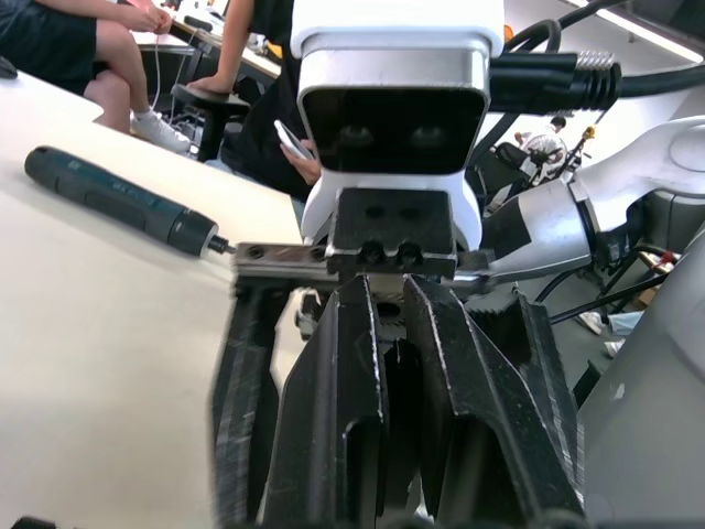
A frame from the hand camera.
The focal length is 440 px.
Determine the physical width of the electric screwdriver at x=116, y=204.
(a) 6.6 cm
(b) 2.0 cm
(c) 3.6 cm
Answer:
(c)
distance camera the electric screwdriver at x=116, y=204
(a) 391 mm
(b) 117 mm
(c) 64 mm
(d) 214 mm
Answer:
(a)
